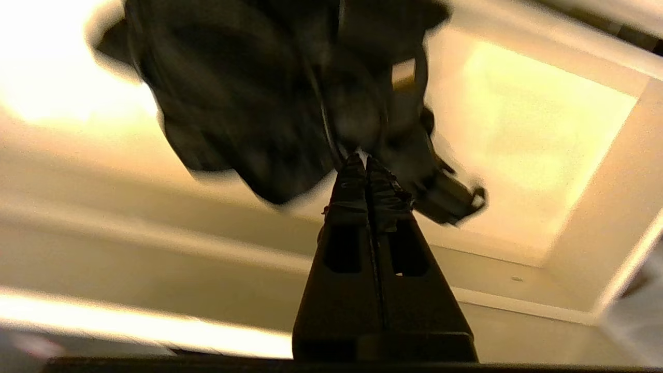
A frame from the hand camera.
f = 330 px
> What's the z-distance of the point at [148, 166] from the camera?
I'd say 251 mm.
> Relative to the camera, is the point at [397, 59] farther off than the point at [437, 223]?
Nope.
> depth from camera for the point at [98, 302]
171 mm from the camera.
